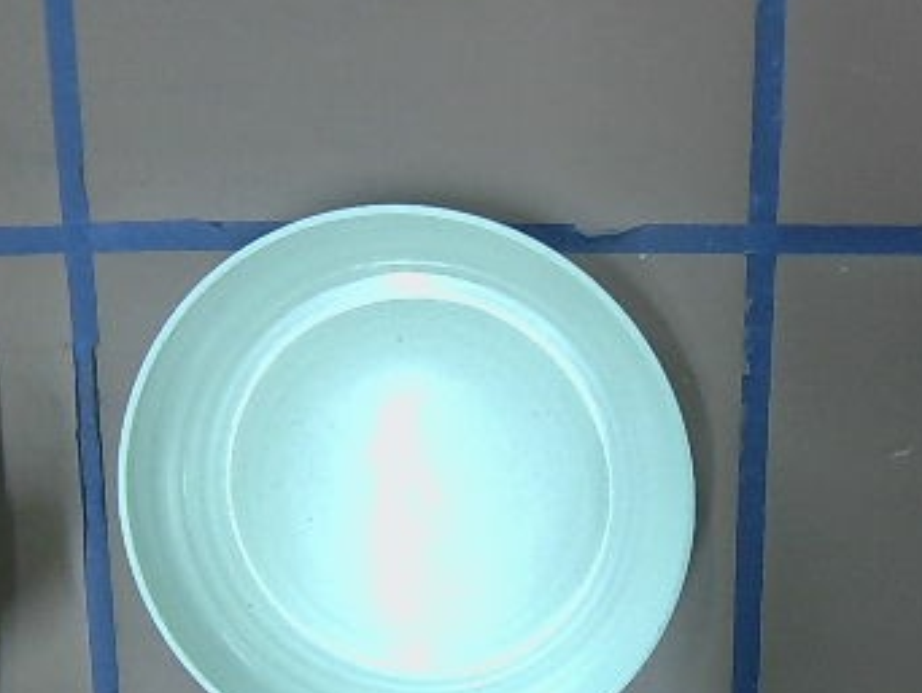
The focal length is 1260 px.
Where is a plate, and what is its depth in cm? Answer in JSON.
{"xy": [405, 505], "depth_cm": 44.3}
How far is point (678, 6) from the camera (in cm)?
41.2
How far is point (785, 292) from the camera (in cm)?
42.7
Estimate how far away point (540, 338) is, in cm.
42.7
